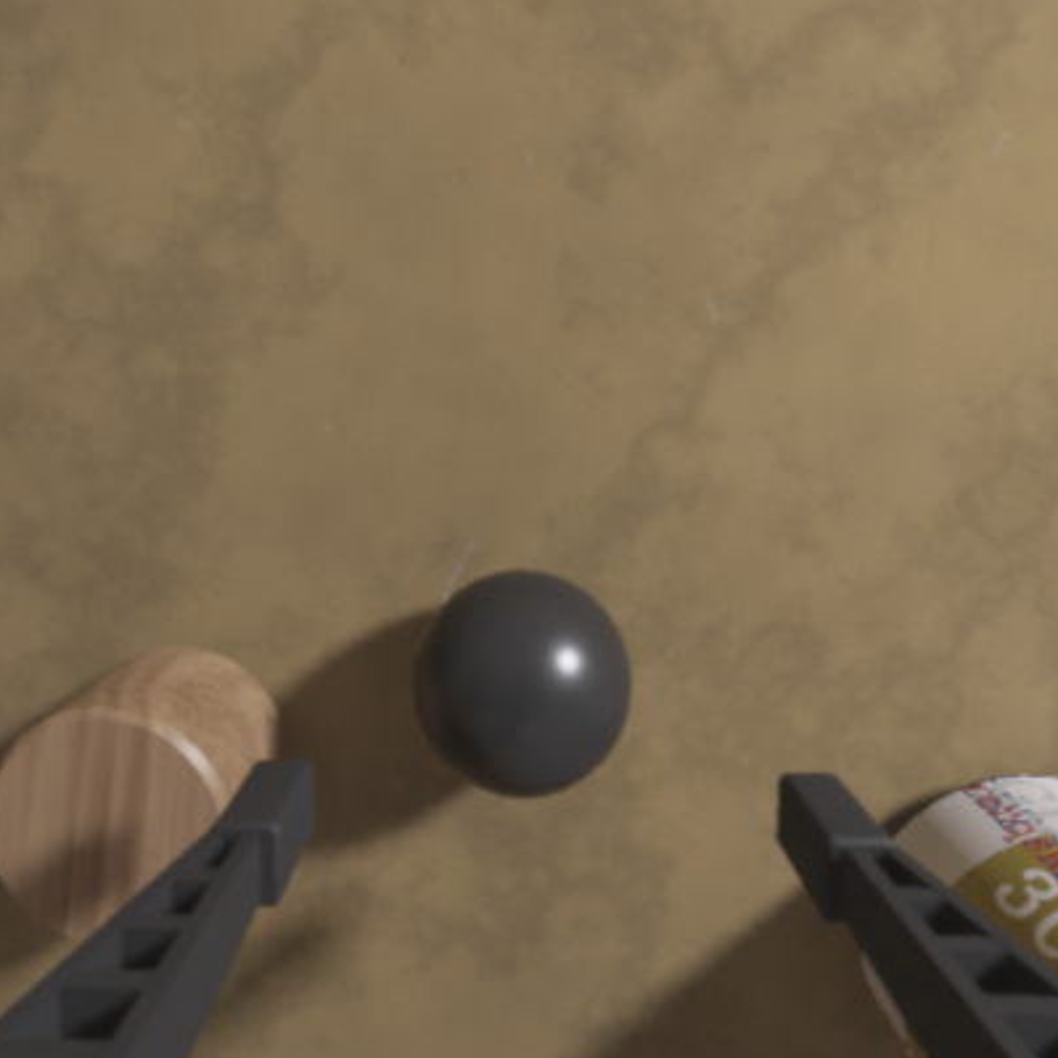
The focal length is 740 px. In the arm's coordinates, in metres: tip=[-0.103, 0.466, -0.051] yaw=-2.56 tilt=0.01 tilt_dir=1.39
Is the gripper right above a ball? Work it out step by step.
Ball: pixel (522, 683)
Spot straight below the gripper: (539, 745)
Error right in the image ≈ -0.002 m
Error up in the image ≈ 0.010 m
Image right, in the arm's axes = (cos(yaw), sin(yaw)) = (cos(-2.56), sin(-2.56)) = (-0.836, -0.549)
Image up, in the arm's axes = (-sin(yaw), cos(yaw)) = (0.549, -0.836)
Move = error right · image right + error up · image up = -0.002 · (-0.836, -0.549) + 0.010 · (0.549, -0.836) = (0.007, -0.007) m
Target = tip + move = (-0.103, 0.466) + (0.007, -0.007) = (-0.096, 0.459) m
Length of the move = √(0.007² + (-0.007)²) = 0.010 m
Lined up (within 0.02 m)? 0.010 < 0.02, so yes
